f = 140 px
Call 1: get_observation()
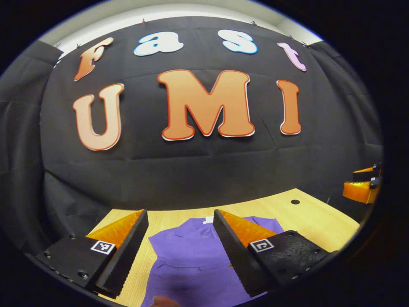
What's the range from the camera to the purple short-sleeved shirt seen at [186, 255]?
Around 33.5cm.
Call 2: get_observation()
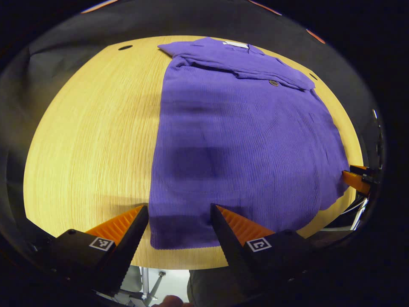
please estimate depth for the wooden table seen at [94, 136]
Maybe 15.7cm.
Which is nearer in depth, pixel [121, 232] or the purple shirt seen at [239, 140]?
Should be pixel [121, 232].
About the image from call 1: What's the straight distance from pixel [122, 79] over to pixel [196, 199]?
Around 71.0cm, point to point.
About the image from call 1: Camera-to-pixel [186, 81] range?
I'd say 43.2cm.
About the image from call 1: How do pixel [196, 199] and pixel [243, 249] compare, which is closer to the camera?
Going with pixel [243, 249].
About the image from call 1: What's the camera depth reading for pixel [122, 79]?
Depth: 42.6cm.
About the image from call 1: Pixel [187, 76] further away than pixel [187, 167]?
No.
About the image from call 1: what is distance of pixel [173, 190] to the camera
The camera is 57.7cm from pixel [173, 190].
